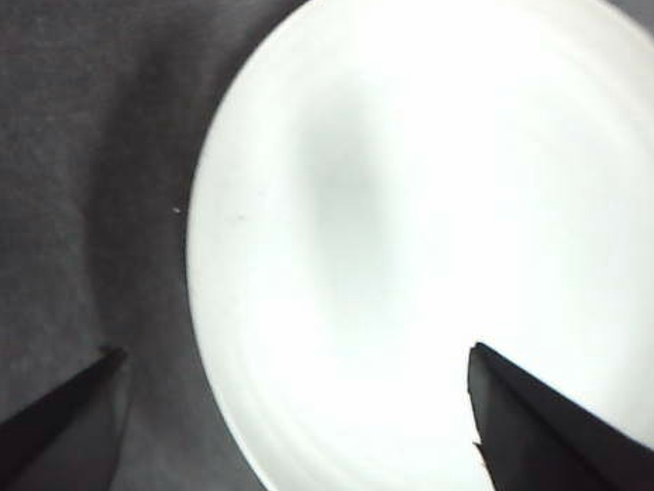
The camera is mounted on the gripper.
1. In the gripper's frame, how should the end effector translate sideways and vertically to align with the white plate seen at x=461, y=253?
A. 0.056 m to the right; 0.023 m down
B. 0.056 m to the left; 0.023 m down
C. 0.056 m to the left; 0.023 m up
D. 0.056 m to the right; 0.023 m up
A
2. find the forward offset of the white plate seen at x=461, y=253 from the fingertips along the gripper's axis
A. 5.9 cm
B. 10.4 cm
B
